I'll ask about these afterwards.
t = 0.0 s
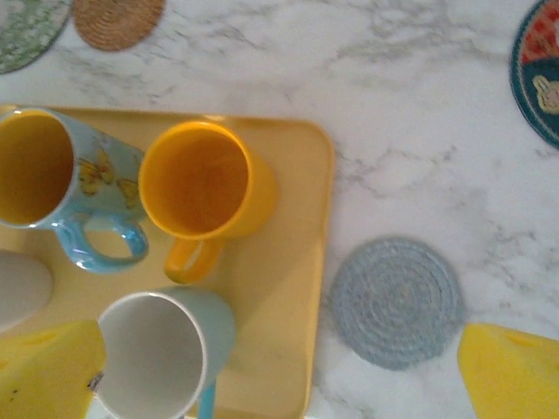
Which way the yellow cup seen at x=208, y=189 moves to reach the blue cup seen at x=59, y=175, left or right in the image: left.
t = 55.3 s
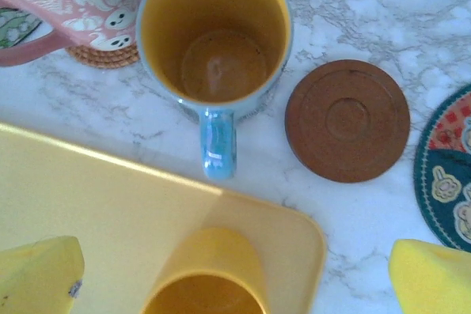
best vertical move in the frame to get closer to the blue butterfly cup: up
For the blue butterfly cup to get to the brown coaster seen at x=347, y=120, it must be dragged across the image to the right.
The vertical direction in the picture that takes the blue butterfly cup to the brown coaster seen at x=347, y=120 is down.
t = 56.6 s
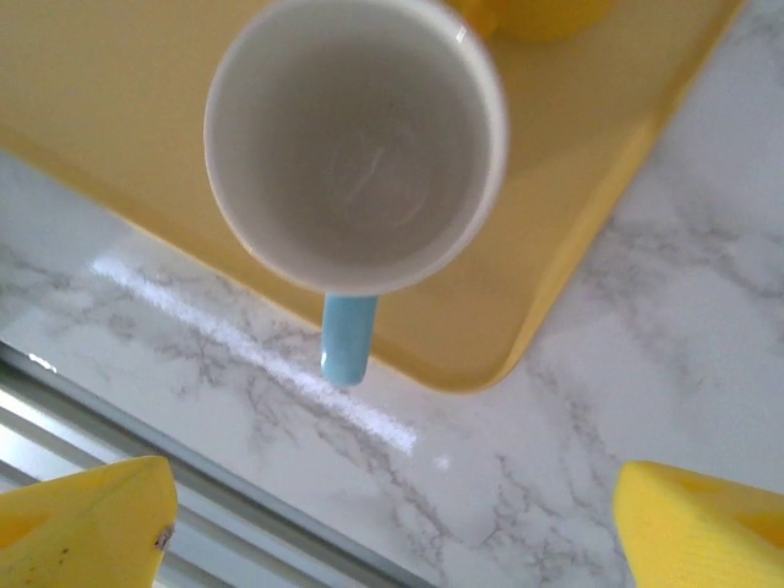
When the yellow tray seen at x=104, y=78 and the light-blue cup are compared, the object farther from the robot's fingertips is the yellow tray.
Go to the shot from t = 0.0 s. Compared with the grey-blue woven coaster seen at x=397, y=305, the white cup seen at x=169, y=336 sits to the left in the photo.
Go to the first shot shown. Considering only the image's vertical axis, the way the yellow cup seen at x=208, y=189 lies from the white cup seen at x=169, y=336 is up.
